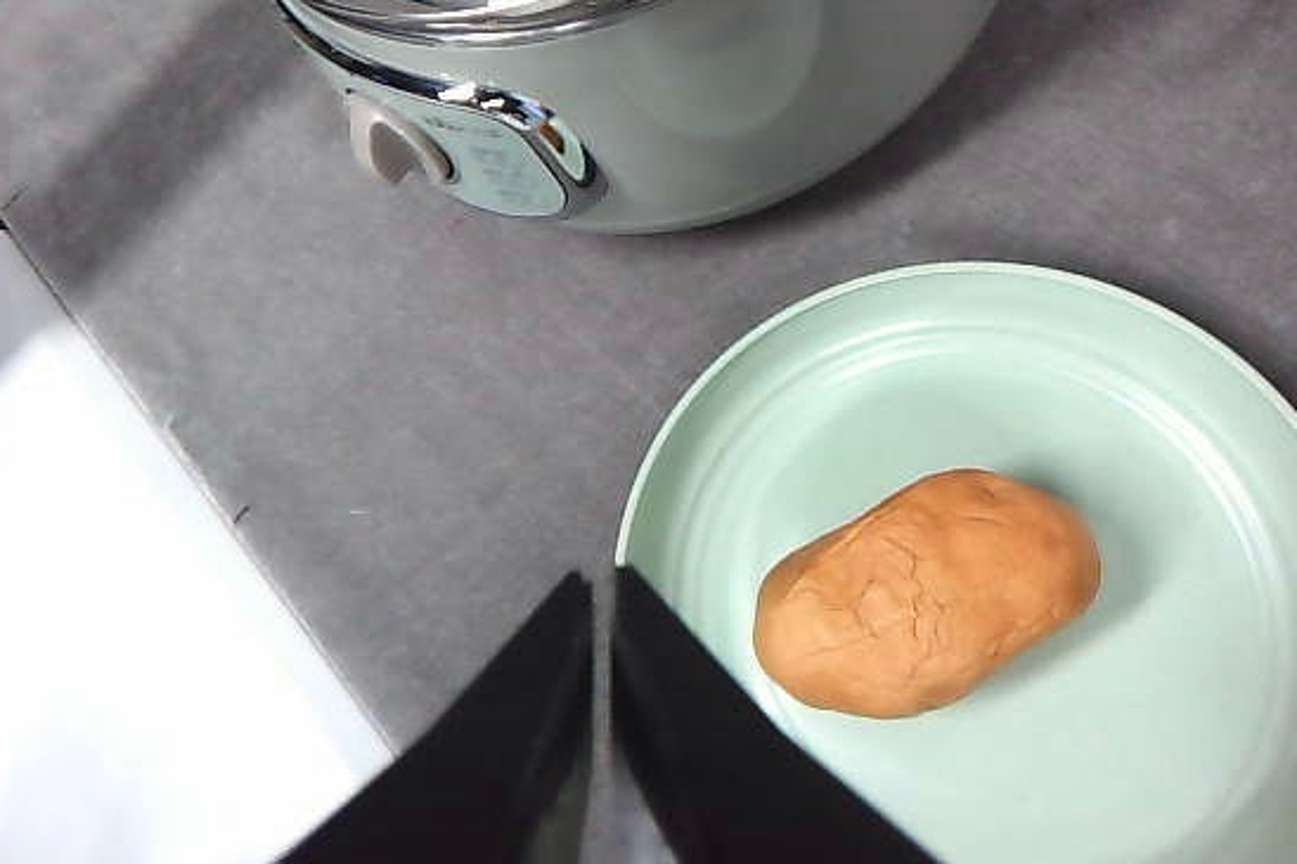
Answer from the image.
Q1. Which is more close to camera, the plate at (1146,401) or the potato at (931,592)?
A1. The potato.

